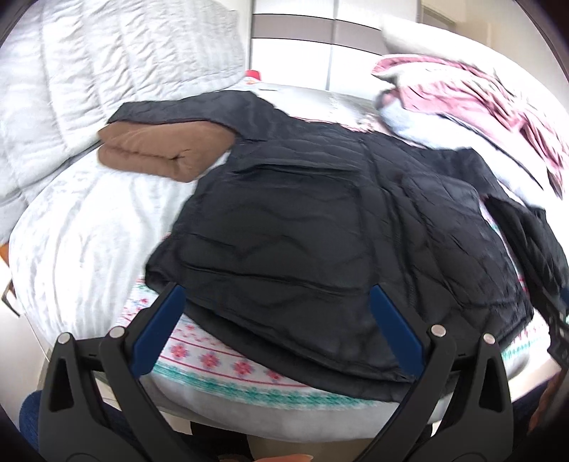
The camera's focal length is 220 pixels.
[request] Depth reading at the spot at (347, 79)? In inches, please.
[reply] About 67.4 inches.
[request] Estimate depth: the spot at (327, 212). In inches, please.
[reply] About 10.6 inches.
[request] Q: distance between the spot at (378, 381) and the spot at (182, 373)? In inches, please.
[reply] About 6.6 inches.
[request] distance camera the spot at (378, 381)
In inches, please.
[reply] About 5.4 inches.
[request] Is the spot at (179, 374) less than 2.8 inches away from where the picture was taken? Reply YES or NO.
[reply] NO.
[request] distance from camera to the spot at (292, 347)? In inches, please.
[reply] About 5.9 inches.
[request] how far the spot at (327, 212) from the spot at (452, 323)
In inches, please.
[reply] About 8.0 inches.
